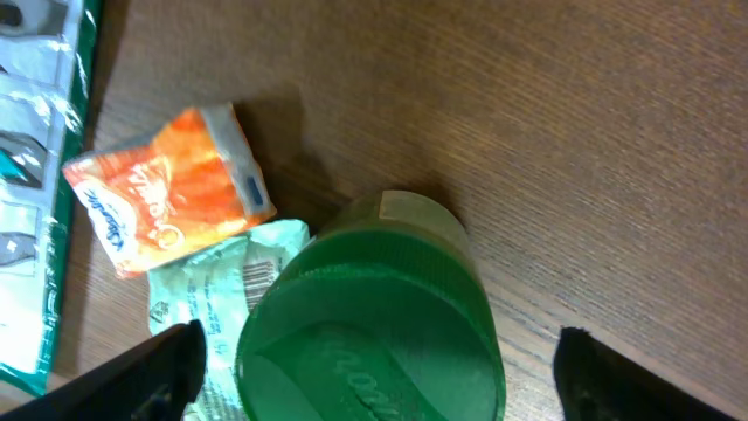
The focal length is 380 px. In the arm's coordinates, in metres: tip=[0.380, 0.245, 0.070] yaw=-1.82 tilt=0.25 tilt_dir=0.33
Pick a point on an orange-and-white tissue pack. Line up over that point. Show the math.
Orange-and-white tissue pack: at (172, 193)
Where the gripper would land: (369, 348)
Gap right in the image ≈ -0.083 m
Gap up in the image ≈ 0.029 m
Image right, in the arm's axes = (cos(yaw), sin(yaw)) = (cos(-1.82), sin(-1.82)) = (-0.247, -0.969)
Image up, in the arm's axes = (-sin(yaw), cos(yaw)) = (0.969, -0.247)
Move = gap right × image right + gap up × image up = -0.083 × (-0.247, -0.969) + 0.029 × (0.969, -0.247) = (0.049, 0.073) m
Target = tip + move = (0.380, 0.245) + (0.049, 0.073) = (0.429, 0.318) m
Distance to move = √(0.049² + 0.073²) = 0.088 m
Lined up already (within 0.02 m)? 0.088 ≥ 0.02, so no
